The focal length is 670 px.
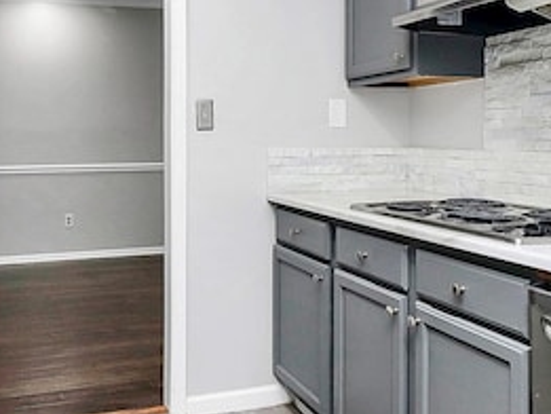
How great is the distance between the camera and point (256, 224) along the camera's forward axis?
9.68 feet

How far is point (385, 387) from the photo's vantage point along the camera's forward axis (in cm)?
216

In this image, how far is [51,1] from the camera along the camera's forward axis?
594 cm

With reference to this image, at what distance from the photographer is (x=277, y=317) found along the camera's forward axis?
296 cm

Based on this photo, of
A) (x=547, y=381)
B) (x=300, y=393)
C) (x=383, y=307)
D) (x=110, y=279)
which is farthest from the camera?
(x=110, y=279)

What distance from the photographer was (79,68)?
6112 mm

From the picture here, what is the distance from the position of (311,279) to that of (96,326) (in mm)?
2006

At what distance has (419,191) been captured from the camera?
307 cm

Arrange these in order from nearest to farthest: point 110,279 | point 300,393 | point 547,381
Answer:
point 547,381 < point 300,393 < point 110,279

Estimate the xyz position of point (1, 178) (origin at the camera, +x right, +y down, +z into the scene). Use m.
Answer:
(-2.49, -0.26, 5.90)

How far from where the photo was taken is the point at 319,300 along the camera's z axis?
2.57m

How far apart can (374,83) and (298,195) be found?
1.92ft

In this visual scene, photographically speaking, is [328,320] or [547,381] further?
[328,320]

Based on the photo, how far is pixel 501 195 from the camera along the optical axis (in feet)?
8.55

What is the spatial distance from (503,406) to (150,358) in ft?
7.47

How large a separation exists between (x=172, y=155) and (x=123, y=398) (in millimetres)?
1129

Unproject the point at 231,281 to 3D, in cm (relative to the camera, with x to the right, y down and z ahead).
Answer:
(-20, 32, 293)

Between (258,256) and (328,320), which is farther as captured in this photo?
(258,256)

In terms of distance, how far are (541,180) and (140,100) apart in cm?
463

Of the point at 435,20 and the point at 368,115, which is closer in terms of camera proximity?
the point at 435,20

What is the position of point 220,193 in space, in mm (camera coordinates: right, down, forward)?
(-241, -64, 2873)

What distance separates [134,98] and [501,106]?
4.41 metres

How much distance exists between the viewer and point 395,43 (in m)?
2.63
